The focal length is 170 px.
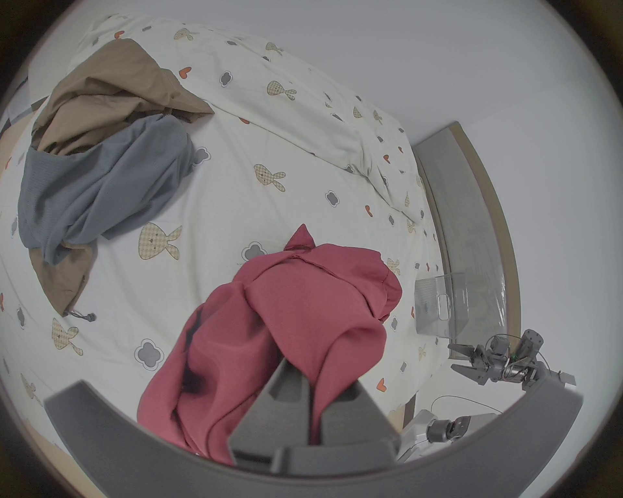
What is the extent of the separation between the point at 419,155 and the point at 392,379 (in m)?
1.38

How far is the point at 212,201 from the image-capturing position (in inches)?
10.62

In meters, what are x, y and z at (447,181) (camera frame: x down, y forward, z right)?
(-0.433, 0.844, 0.869)

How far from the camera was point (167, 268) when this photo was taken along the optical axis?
0.21 meters

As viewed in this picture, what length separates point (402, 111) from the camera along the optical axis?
29.93 inches

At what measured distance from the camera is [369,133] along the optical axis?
1.905ft

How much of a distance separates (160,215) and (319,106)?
0.48m

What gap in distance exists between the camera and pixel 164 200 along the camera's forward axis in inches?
8.18

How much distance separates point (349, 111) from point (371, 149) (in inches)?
9.20

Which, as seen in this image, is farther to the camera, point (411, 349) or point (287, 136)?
point (411, 349)

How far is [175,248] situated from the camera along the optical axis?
0.22m

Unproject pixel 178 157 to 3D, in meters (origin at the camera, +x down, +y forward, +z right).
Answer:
(-0.141, 0.194, -0.202)

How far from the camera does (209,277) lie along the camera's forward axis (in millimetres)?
245

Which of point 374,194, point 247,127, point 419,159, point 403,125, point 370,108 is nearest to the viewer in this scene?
point 247,127

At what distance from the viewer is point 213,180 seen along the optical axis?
0.909 feet

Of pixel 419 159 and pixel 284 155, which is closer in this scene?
pixel 284 155

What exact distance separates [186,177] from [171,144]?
7.8cm

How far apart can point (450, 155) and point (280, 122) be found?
1112 millimetres

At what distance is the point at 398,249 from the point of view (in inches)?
22.45

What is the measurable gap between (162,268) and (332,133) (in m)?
0.52

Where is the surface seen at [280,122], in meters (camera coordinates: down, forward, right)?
(-0.340, 0.379, -0.083)

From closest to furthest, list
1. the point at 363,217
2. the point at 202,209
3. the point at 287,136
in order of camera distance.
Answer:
the point at 202,209
the point at 287,136
the point at 363,217

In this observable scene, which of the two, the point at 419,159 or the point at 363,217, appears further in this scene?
the point at 419,159
